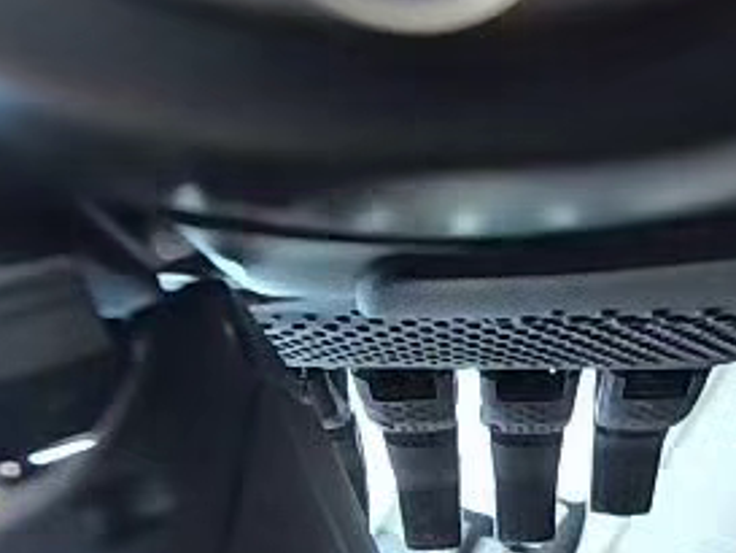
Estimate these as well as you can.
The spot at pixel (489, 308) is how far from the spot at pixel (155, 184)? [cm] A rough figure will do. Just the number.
3
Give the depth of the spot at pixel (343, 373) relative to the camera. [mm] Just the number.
139
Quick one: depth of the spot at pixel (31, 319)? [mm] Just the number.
56
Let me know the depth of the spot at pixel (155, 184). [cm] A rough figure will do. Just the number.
6
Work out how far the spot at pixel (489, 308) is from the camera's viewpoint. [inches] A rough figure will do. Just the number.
3
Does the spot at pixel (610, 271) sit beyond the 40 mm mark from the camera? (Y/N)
Y
